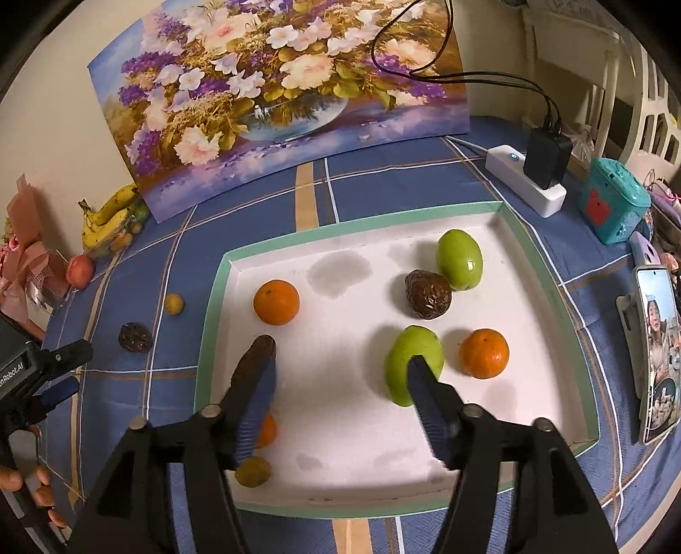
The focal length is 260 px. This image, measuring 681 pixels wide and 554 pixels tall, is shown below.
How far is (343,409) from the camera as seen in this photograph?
17.3 centimetres

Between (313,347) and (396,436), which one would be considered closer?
(396,436)

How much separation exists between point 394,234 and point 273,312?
131 millimetres

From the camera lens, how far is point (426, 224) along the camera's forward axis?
0.756ft

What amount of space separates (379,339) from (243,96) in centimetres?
36.8

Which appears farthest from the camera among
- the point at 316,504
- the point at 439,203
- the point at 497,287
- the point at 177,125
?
the point at 177,125

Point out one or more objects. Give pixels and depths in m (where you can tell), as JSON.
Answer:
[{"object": "flower painting", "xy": [277, 94], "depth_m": 0.285}, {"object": "phone", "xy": [658, 354]}, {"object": "teal box", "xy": [613, 207]}, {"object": "dark long fruit", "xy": [256, 354]}, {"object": "power strip", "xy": [528, 188], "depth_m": 0.227}, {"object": "dark round fruit", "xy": [428, 294], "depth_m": 0.177}]

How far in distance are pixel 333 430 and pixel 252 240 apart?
0.722 feet

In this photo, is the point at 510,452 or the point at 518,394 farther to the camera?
the point at 518,394

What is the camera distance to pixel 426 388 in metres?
0.09

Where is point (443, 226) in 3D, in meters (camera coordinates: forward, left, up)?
(0.232, -0.100, 0.064)

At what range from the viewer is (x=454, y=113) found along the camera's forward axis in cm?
31.2

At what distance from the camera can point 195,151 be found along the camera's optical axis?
32.3 cm

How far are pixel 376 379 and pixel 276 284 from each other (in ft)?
0.35

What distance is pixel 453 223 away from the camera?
0.750 ft

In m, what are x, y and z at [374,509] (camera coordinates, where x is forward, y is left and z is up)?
(0.121, -0.022, -0.136)

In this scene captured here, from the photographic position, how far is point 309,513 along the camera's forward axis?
0.389ft

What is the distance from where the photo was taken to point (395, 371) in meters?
0.15
